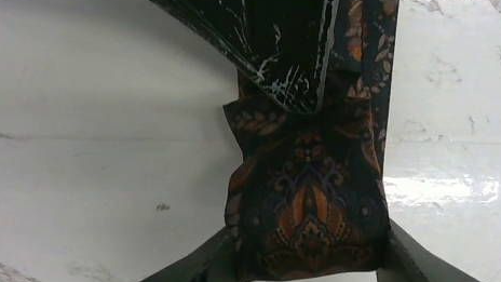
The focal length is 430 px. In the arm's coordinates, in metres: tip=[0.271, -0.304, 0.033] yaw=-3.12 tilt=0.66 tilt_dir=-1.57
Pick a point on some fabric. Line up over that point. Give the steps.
Fabric: pixel (307, 209)
Going straight down, the gripper lands at: (310, 228)
Gap right in the picture ≈ -0.001 m
Gap up in the picture ≈ 0.013 m
Picture right, in the arm's axes = (cos(yaw), sin(yaw)) = (cos(-3.12), sin(-3.12)) = (-1.000, -0.022)
Picture up, in the arm's axes = (-sin(yaw), cos(yaw)) = (0.022, -1.000)
Move = gap right × picture right + gap up × picture up = -0.001 × (-1.000, -0.022) + 0.013 × (0.022, -1.000) = (0.001, -0.013) m
Goal = tip + move = (0.271, -0.304) + (0.001, -0.013) = (0.272, -0.317) m
Length of the move = √(0.001² + (-0.013)²) = 0.013 m
Already lined up (within 0.02 m)? 0.013 < 0.02, so yes
